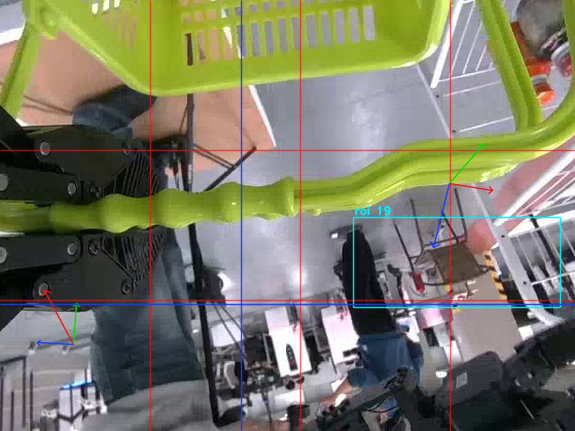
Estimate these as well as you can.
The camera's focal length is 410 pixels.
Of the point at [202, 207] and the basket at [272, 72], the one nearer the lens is the point at [202, 207].
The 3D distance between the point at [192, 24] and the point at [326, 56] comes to 5.2 inches.
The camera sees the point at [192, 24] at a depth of 15.1 inches.
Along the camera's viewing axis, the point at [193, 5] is 15.0 inches out.
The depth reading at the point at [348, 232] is 145.3 inches.
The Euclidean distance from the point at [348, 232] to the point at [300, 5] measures 133.4 inches.
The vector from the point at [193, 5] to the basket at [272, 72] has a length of 4.1 inches.
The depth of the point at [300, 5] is 14.3 inches.
